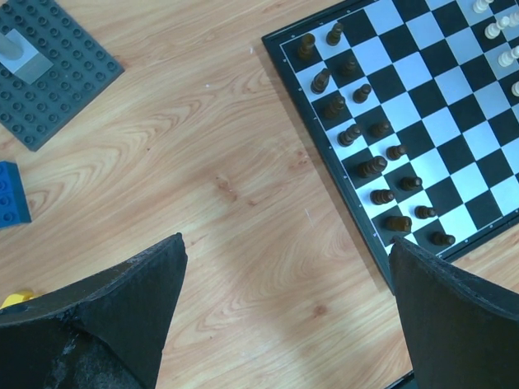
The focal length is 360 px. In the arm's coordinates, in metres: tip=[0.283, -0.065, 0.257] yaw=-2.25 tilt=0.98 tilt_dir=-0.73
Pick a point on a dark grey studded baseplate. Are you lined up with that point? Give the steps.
Dark grey studded baseplate: at (33, 109)
Spot straight below the gripper: (269, 236)
Offset right in the image ≈ -0.247 m
Offset up in the image ≈ 0.129 m
Image right, in the arm's axes = (cos(yaw), sin(yaw)) = (cos(-2.25), sin(-2.25)) = (-0.628, -0.778)
Image up, in the arm's axes = (-sin(yaw), cos(yaw)) = (0.778, -0.628)
Move = offset right × image right + offset up × image up = -0.247 × (-0.628, -0.778) + 0.129 × (0.778, -0.628) = (0.255, 0.111) m
Target = tip + move = (0.283, -0.065) + (0.255, 0.111) = (0.538, 0.046) m
Distance to move = √(0.255² + 0.111²) = 0.278 m
Lined up (within 0.02 m)? 0.278 ≥ 0.02, so no
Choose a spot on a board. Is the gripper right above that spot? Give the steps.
Board: at (421, 49)
Spot straight below the gripper: (269, 236)
Offset right in the image ≈ 0.170 m
Offset up in the image ≈ 0.216 m
Image right, in the arm's axes = (cos(yaw), sin(yaw)) = (cos(-2.25), sin(-2.25)) = (-0.628, -0.778)
Image up, in the arm's axes = (-sin(yaw), cos(yaw)) = (0.778, -0.628)
Move = offset right × image right + offset up × image up = 0.170 × (-0.628, -0.778) + 0.216 × (0.778, -0.628) = (0.061, -0.268) m
Target = tip + move = (0.283, -0.065) + (0.061, -0.268) = (0.344, -0.333) m
Distance to move = √(0.061² + (-0.268)²) = 0.275 m
Lined up (within 0.02 m)? 0.275 ≥ 0.02, so no
